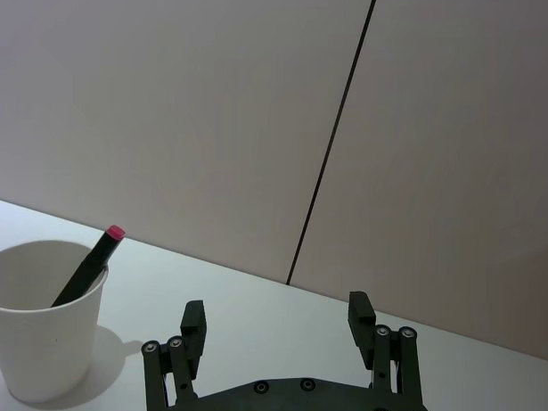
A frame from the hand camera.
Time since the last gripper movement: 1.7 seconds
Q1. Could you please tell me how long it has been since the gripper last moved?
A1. It has been 1.7 seconds since the gripper last moved.

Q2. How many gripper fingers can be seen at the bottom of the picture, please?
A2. Two fingers.

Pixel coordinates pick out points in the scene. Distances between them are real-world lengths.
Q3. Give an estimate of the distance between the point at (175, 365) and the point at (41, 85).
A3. 0.444 metres

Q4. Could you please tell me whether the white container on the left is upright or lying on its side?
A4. It is upright.

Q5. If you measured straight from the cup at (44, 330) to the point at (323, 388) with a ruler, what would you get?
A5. 0.212 metres

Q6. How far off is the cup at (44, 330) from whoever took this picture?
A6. 0.234 metres

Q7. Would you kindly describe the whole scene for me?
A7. A white cup holding a dark, pen-like object with a reddish end stands on a white surface at the left. Behind it is a plain, pale wall or panel crossed by a thin dark line. The two black fingers of a gripper reach in from the bottom of the view.

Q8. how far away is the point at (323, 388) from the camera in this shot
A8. 0.114 metres

